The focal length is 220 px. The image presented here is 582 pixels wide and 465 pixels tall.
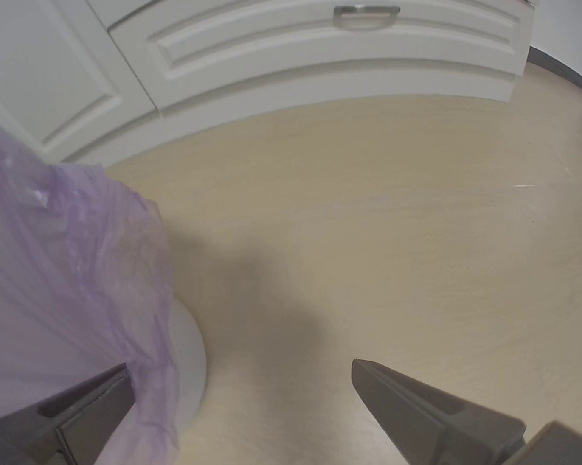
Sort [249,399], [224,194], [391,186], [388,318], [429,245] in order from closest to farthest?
1. [249,399]
2. [388,318]
3. [429,245]
4. [391,186]
5. [224,194]

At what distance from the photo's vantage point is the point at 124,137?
0.386 m

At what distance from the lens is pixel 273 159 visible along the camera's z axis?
0.339 m

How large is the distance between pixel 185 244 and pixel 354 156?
27.0 cm

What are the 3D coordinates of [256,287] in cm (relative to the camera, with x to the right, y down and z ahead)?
(-3.6, 5.8, 23.0)

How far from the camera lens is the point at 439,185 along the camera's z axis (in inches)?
10.85

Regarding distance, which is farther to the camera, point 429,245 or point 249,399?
point 429,245

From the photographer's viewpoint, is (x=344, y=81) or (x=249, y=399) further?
(x=344, y=81)

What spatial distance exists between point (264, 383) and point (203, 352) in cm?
7.1

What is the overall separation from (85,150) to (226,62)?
0.400m

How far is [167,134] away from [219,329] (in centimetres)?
42.7

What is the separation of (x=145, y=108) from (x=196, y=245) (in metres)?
0.317

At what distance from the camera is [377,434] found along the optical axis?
5.58 inches

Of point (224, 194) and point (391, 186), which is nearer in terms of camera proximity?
point (391, 186)

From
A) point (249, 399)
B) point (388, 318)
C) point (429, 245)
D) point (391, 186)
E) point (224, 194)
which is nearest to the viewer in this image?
point (249, 399)

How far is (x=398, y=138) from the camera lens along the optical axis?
0.333m

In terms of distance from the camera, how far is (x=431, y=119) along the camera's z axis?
35.6 cm

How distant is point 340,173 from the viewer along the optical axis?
304 mm

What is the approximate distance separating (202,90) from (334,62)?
239 millimetres

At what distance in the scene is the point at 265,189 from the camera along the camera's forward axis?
1.006 feet

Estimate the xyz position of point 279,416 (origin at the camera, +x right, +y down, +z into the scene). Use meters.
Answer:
(-0.003, 0.163, 0.158)

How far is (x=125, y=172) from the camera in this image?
40.7 cm

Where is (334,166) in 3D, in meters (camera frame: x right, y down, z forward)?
(0.063, -0.092, 0.312)
